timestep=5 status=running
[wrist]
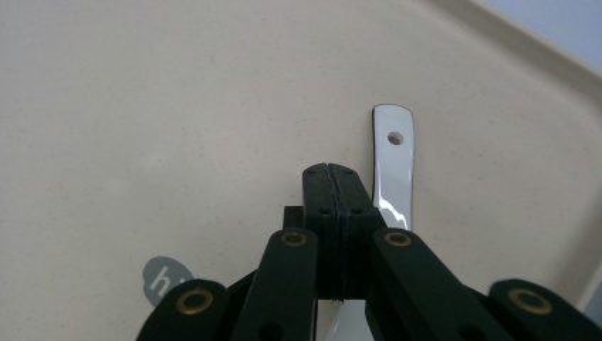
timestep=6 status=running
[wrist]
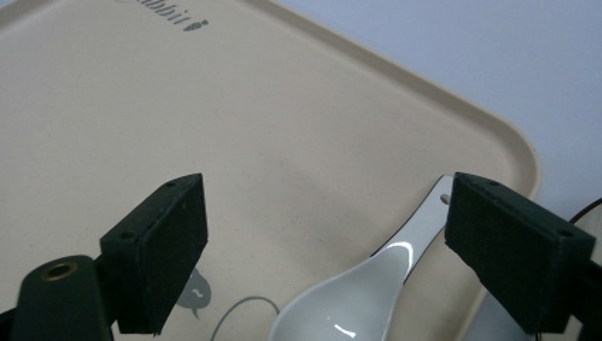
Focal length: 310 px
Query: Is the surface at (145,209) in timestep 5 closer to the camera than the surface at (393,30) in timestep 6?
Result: yes
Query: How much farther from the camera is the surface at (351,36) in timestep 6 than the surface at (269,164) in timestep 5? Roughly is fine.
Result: 9 centimetres
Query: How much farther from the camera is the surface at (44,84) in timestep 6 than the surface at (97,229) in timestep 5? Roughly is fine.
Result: 8 centimetres
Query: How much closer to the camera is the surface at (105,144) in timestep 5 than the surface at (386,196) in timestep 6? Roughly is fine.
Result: 3 centimetres
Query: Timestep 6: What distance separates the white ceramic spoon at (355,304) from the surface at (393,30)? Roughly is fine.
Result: 19 centimetres
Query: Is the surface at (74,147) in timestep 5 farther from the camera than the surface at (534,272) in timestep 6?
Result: yes
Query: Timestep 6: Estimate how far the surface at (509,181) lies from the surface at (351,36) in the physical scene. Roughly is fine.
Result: 14 centimetres
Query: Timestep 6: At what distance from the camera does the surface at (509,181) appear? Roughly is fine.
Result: 17 centimetres
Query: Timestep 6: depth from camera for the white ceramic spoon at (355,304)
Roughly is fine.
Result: 14 centimetres
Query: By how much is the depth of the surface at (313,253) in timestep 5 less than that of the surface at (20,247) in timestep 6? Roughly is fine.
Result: 10 centimetres
